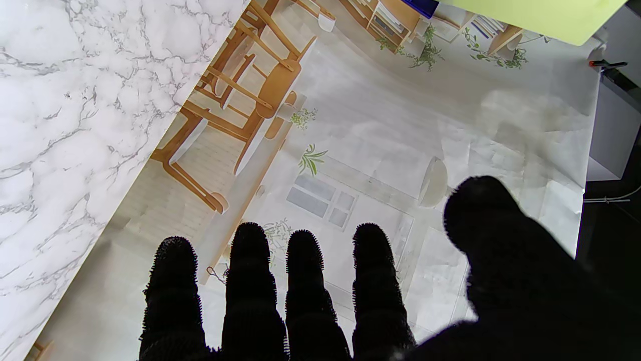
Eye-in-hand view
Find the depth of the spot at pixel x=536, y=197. 757 mm
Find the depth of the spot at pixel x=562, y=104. 891 mm
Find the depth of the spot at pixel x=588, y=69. 971 mm
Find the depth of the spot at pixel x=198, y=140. 596 mm
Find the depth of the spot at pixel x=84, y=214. 364 mm
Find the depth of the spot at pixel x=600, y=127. 1623 mm
